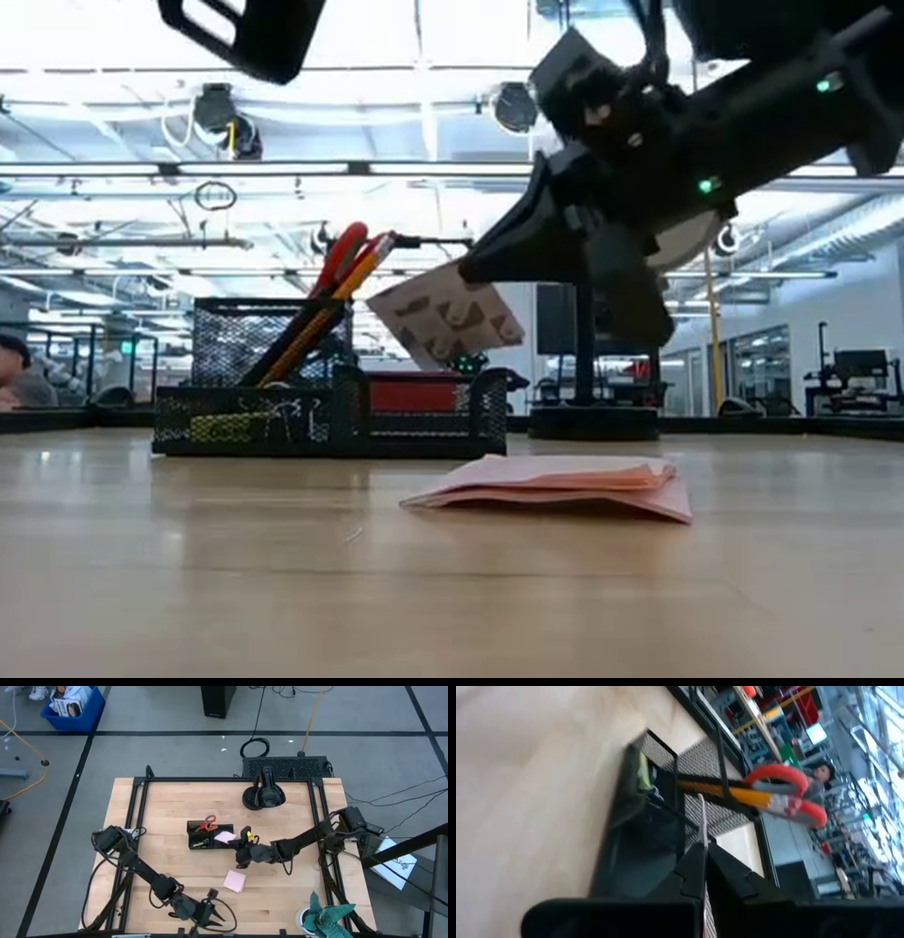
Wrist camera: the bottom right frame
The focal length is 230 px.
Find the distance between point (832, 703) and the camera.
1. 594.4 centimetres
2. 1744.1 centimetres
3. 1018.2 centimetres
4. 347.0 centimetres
4.
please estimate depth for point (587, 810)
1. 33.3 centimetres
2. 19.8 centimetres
2.
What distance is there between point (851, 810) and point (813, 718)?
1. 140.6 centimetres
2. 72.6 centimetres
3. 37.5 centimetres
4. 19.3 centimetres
1.
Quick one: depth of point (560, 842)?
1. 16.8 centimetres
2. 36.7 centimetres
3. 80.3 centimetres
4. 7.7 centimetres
1.
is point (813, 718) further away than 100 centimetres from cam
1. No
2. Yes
2.
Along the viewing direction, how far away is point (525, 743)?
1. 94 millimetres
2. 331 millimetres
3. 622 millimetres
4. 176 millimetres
4.
